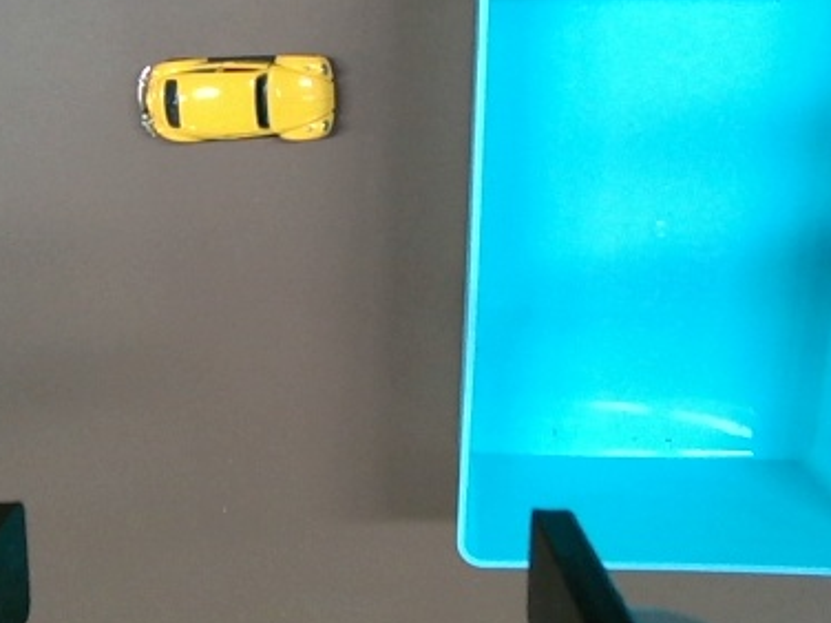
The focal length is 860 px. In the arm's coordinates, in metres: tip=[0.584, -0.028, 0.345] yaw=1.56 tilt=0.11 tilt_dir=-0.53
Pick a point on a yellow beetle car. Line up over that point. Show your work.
Yellow beetle car: pixel (193, 100)
Spot straight below the gripper: (352, 190)
Offset right in the picture ≈ -0.085 m
Offset up in the picture ≈ 0.057 m
Picture right, in the arm's axes = (cos(yaw), sin(yaw)) = (cos(1.56), sin(1.56)) = (0.011, 1.000)
Picture up, in the arm's axes = (-sin(yaw), cos(yaw)) = (-1.000, 0.011)
Move = offset right × picture right + offset up × picture up = -0.085 × (0.011, 1.000) + 0.057 × (-1.000, 0.011) = (-0.058, -0.084) m
New position = tip + move = (0.584, -0.028) + (-0.058, -0.084) = (0.526, -0.112) m
Length of the move = √((-0.058)² + (-0.084)²) = 0.102 m
Lined up before moving (within 0.02 m)? 0.102 ≥ 0.02, so no
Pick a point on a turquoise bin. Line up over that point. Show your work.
Turquoise bin: pixel (743, 129)
Spot straight below the gripper: (352, 190)
Offset right in the picture ≈ 0.225 m
Offset up in the picture ≈ 0.035 m
Picture right, in the arm's axes = (cos(yaw), sin(yaw)) = (cos(1.56), sin(1.56)) = (0.011, 1.000)
Picture up, in the arm's axes = (-sin(yaw), cos(yaw)) = (-1.000, 0.011)
Move = offset right × picture right + offset up × picture up = 0.225 × (0.011, 1.000) + 0.035 × (-1.000, 0.011) = (-0.033, 0.225) m
New position = tip + move = (0.584, -0.028) + (-0.033, 0.225) = (0.551, 0.197) m
Length of the move = √((-0.033)² + 0.225²) = 0.227 m
Lined up before moving (within 0.02 m)? 0.227 ≥ 0.02, so no
